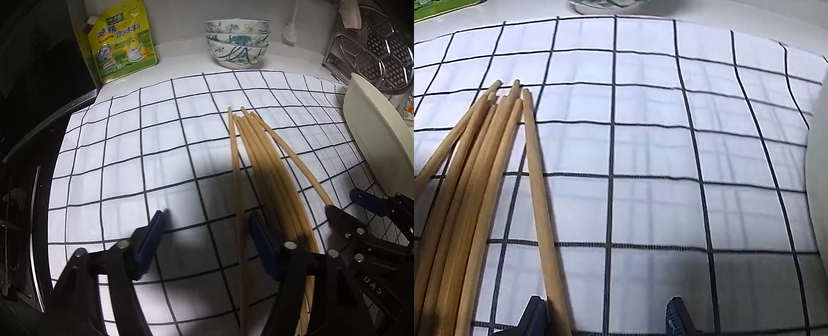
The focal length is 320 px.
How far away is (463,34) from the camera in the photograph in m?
0.242

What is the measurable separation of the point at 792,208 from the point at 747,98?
93 mm

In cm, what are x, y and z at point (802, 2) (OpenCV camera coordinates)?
(25.3, -25.1, 35.4)

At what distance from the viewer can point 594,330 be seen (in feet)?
0.371

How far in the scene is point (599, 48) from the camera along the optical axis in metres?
0.233

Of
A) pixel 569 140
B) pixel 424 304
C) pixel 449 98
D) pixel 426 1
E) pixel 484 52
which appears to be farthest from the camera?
pixel 426 1

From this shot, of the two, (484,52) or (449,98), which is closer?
(449,98)

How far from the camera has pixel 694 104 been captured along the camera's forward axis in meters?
0.205

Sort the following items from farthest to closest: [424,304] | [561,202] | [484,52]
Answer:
[484,52], [561,202], [424,304]

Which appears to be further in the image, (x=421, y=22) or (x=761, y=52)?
(x=421, y=22)

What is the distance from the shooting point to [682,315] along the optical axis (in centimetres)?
10.0

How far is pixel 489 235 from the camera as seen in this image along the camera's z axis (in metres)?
0.137

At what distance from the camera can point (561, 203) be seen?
0.493ft

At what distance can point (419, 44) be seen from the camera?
242 mm

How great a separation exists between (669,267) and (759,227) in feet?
0.177

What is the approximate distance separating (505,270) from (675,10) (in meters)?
0.314

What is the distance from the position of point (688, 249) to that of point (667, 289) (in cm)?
2.2

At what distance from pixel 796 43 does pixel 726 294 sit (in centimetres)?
32.1

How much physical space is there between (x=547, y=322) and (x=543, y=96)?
0.143m

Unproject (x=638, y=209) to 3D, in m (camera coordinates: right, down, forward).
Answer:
(0.009, 0.020, 0.150)

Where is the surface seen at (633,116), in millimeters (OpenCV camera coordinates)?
(8, -32, 192)

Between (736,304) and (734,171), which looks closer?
(736,304)

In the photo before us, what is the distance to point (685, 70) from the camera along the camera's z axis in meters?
0.228
